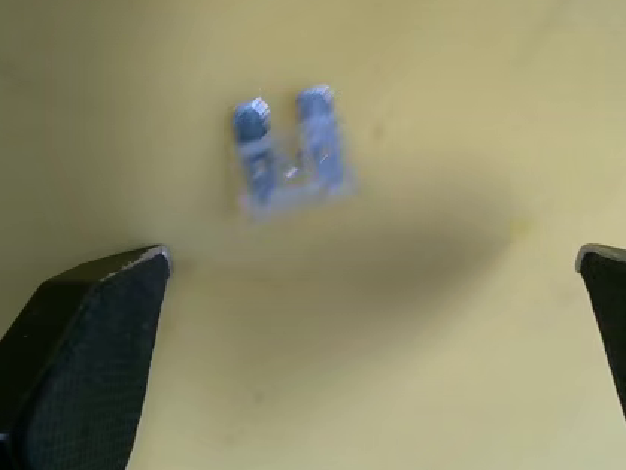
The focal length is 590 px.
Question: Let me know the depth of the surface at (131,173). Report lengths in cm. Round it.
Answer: That's 9cm.

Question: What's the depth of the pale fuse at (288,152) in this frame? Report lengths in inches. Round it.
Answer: Estimated at 4in.

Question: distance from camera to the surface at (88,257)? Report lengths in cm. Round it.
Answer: I'd say 9cm.

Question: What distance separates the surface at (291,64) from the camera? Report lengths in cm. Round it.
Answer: Estimated at 9cm.

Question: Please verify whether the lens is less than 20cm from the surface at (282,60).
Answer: Yes

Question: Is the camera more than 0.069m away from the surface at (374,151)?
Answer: Yes

